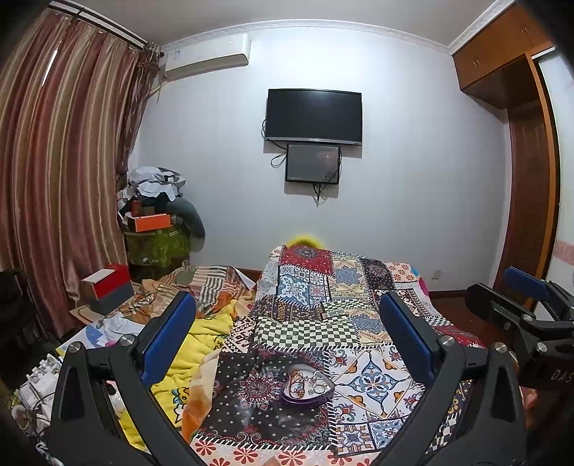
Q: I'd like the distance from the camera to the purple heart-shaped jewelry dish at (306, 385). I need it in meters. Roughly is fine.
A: 0.3
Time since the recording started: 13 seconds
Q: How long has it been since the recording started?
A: 13 seconds
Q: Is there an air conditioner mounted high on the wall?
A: Yes, a white air conditioner is mounted high on the wall.
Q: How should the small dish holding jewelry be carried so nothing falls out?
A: Keep it level and upright
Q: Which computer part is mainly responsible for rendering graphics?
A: The GPU
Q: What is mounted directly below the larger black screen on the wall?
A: A smaller screen
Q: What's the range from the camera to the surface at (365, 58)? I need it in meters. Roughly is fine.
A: 1.4
